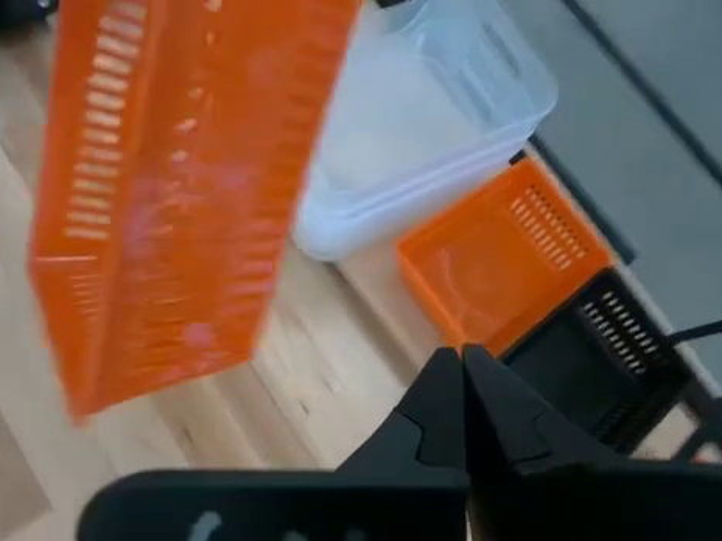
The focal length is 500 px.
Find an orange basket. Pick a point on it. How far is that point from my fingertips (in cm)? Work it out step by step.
Where the fingertips would meet: at (451, 366), depth ≈ 10.9 cm
Orange basket: at (509, 251), depth ≈ 45.8 cm
Forward = object depth - fingertip depth = 45.8 - 10.9 = 34.9 cm
Right of the fingertips ≈ 8.7 cm
Down from the fingertips ≈ -4.6 cm
Distance = sqrt(forward^2 + right^2 + down^2) = sqrt(34.9^2 + 8.7^2 + (-4.6)^2) = 36.3 cm
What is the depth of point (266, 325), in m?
0.434
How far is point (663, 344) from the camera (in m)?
0.412
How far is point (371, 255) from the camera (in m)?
0.474
